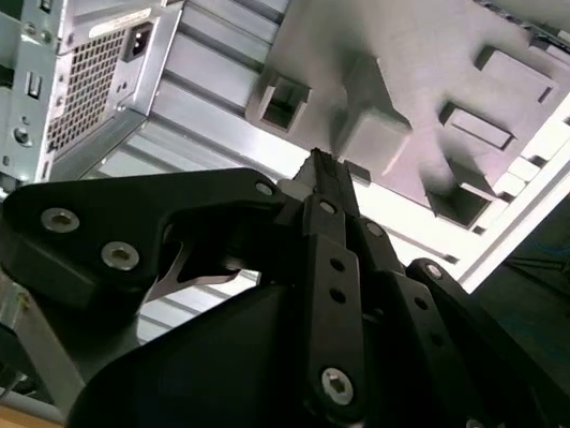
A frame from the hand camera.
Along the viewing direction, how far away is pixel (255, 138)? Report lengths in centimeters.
36.2
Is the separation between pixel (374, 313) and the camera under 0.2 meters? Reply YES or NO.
YES
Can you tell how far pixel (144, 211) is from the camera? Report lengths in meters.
0.089
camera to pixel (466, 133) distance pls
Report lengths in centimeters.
32.4
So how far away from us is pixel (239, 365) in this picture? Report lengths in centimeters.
7.0
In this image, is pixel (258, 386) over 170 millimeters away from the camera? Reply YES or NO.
NO
